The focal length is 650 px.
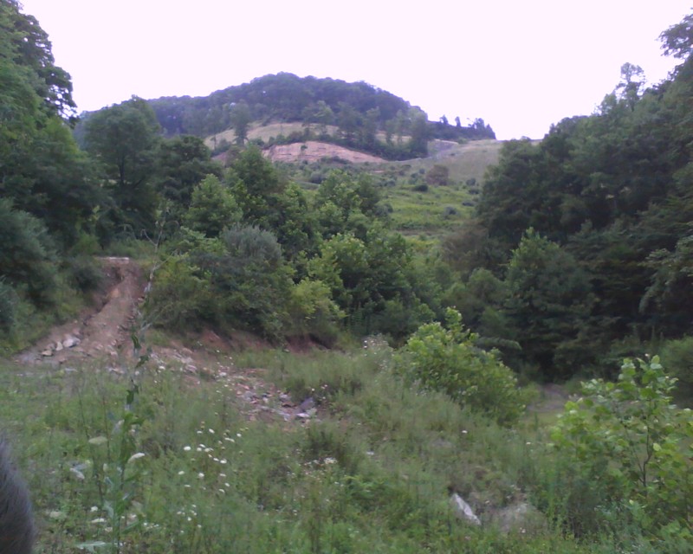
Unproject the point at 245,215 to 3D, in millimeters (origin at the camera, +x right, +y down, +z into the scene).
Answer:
(-3224, -1951, 20734)

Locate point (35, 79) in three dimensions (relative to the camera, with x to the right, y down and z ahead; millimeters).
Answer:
(-7782, -4946, 16219)

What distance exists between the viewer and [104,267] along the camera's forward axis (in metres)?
16.2

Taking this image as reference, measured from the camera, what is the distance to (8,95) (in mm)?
12180

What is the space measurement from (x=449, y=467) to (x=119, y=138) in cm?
1662

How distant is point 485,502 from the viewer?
6.82 m

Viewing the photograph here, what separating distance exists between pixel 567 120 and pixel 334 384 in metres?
31.2

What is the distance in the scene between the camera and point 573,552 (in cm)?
507

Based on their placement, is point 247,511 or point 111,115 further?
point 111,115

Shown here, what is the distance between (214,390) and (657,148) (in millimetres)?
21426

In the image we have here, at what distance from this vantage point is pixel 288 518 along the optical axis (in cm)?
538

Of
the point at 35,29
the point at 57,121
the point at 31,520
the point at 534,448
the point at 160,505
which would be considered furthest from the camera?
the point at 35,29

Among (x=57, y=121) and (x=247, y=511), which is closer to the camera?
(x=247, y=511)

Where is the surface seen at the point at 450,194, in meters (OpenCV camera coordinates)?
(10.28, -8.15, 63.91)

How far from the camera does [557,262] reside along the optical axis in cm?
2350

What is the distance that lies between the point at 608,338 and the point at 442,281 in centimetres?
776

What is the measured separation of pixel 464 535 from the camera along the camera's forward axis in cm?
550

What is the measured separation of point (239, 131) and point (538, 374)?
52441mm

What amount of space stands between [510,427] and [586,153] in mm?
19471

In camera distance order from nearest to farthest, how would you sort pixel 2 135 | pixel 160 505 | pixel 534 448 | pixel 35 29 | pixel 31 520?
pixel 31 520 → pixel 160 505 → pixel 534 448 → pixel 2 135 → pixel 35 29

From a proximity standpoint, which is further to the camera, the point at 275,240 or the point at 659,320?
the point at 659,320

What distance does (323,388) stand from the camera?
1015 cm

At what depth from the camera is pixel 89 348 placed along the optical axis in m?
12.5
